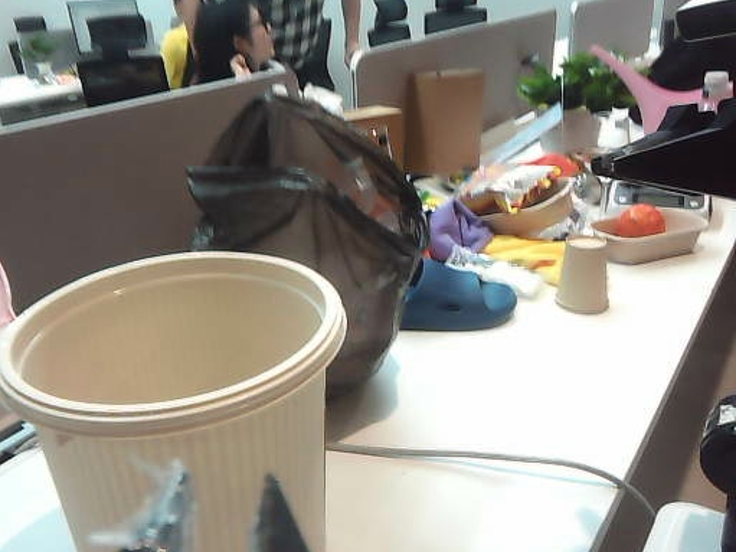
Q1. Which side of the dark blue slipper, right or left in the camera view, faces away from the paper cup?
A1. left

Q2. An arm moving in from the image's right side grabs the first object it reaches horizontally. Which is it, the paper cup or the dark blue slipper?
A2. the paper cup

